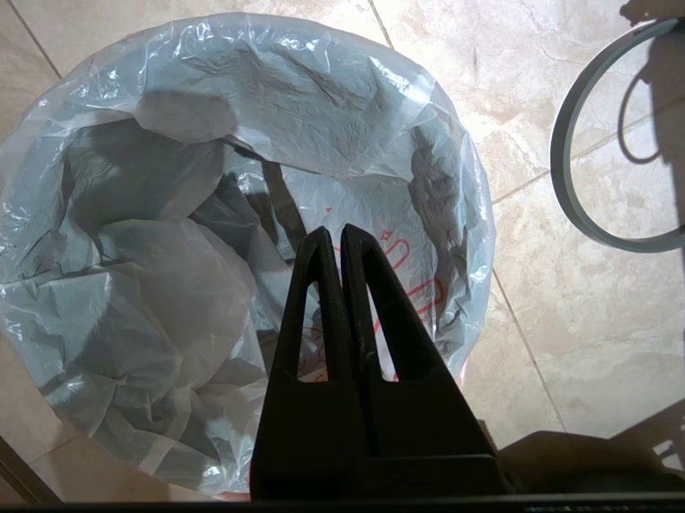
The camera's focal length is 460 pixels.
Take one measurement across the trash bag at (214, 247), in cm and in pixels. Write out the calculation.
Physical size ≈ 24.2 cm
Edge pixels: (20, 356), (455, 114)
Apparent size = √((455 − 20)² + (356 − 114)²) = 498 px
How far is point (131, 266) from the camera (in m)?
0.305
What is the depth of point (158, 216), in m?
0.344
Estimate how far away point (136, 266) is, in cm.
30.9
